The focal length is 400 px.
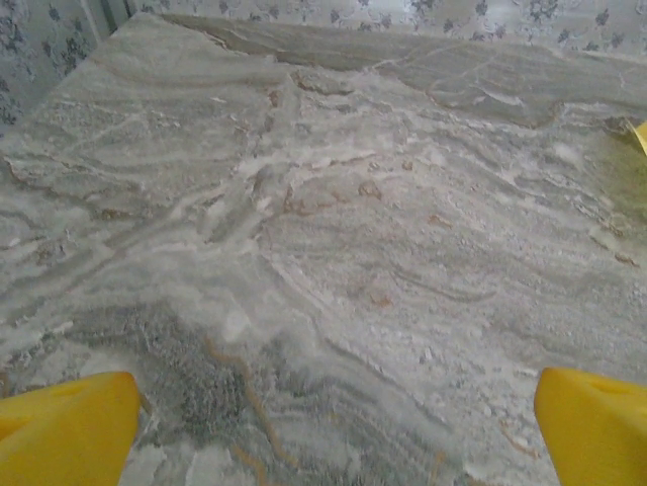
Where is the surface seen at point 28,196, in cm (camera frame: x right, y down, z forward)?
(-16.7, -2.6, 21.9)

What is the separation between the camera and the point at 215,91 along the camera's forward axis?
0.295 meters

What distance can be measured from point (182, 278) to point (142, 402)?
58 mm

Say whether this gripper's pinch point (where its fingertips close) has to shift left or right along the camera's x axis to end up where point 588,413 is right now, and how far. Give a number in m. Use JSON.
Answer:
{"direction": "right", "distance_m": 0.048}

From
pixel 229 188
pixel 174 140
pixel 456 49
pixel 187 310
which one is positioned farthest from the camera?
pixel 456 49

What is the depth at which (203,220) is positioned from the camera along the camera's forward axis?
0.212 m

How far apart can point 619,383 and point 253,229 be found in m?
0.167

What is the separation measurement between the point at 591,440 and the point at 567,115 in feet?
0.934

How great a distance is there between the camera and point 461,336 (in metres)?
0.174

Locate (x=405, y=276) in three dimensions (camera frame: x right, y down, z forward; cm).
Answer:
(3.8, 1.6, 19.3)

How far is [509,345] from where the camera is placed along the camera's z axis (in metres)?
0.172

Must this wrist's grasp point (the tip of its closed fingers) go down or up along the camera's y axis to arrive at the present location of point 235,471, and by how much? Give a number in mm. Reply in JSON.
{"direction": "down", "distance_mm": 44}

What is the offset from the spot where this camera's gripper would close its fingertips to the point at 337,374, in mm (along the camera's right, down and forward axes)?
(2, 18, 68)

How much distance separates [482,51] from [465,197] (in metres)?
0.202

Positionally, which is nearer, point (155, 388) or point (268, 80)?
point (155, 388)

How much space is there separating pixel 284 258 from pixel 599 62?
35.0cm

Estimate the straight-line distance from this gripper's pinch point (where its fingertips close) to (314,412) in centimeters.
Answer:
6.6

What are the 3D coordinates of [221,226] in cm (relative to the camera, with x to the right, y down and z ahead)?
(-5.6, -0.9, 21.0)

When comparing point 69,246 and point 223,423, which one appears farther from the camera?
point 69,246

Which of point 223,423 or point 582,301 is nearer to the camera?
point 223,423

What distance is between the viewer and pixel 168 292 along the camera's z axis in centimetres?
18.3

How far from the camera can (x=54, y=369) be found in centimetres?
15.8

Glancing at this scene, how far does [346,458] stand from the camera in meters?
0.141

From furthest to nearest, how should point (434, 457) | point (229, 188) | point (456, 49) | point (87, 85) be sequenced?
point (456, 49) > point (87, 85) > point (229, 188) > point (434, 457)

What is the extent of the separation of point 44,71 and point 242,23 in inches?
7.13

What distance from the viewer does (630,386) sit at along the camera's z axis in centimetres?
7.8

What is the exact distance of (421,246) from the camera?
0.206m
